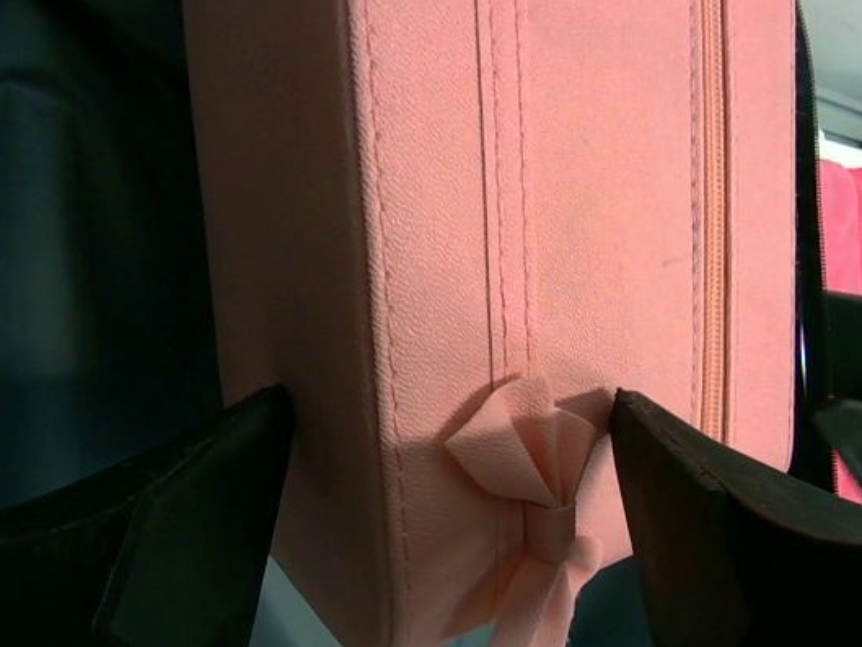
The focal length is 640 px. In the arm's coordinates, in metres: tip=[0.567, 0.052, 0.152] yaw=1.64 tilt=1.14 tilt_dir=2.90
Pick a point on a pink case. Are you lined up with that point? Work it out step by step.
Pink case: at (525, 178)
Where the gripper would land, going straight down: (453, 404)
Error right in the image: about -0.001 m
Error up in the image: about 0.044 m
Image right, in the arm's axes = (cos(yaw), sin(yaw)) = (cos(1.64), sin(1.64)) = (-0.069, 0.998)
Image up, in the arm's axes = (-sin(yaw), cos(yaw)) = (-0.998, -0.069)
Move = error right * image right + error up * image up = -0.001 * (-0.069, 0.998) + 0.044 * (-0.998, -0.069) = (-0.044, -0.004) m
New position = tip + move = (0.567, 0.052) + (-0.044, -0.004) = (0.523, 0.048) m
Length of the move = sqrt((-0.044)^2 + (-0.004)^2) = 0.044 m
Lined up (within 0.02 m)? 0.044 >= 0.02, so no
